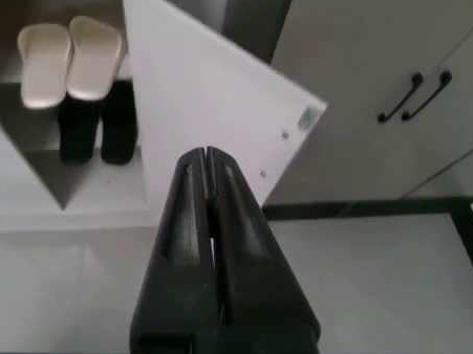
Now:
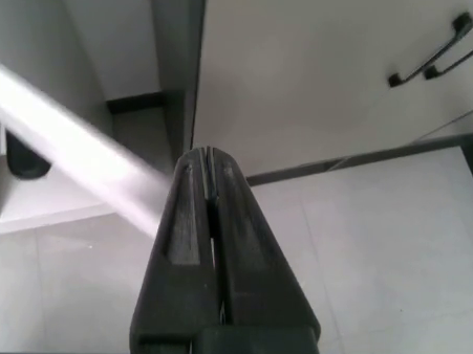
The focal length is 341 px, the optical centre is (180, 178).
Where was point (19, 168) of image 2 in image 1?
[109, 155]
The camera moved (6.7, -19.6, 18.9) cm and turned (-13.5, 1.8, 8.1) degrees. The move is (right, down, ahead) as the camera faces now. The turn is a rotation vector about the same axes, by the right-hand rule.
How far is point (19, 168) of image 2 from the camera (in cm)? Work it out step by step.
Match in image 1: (109, 155)
Lens distortion: small
With the camera's turn undone = (109, 155) rotated by (13.5, -1.8, -8.1) degrees = (86, 83)
Disparity in y = 83 - 168 = -85 px
Pixels from centre = 83 - 178 = -95 px
Depth = (focal length × move down - pixels from centre × move ahead) / disparity = (341 × (-19.6) - (-95) × 18.9) / (-85) = (-6683.6 - (-1795.5)) / (-85) = -4888.1 / (-85) = 57.5 cm
